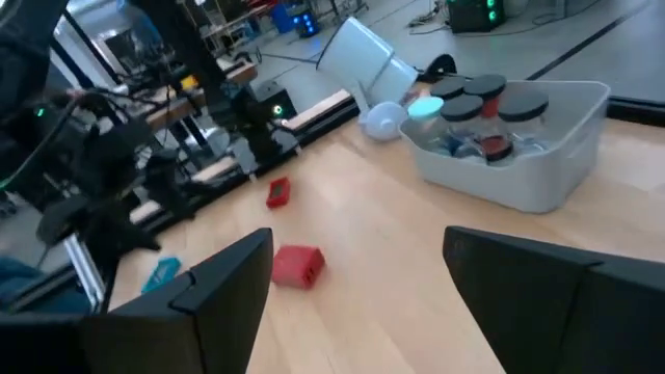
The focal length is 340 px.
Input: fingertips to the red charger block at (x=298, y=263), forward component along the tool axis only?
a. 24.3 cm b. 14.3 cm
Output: a. 24.3 cm
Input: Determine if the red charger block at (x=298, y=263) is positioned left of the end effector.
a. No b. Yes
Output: b. Yes
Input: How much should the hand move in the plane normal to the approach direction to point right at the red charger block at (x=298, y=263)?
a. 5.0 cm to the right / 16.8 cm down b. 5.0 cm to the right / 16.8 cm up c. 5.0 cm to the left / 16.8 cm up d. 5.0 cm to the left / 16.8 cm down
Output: d. 5.0 cm to the left / 16.8 cm down
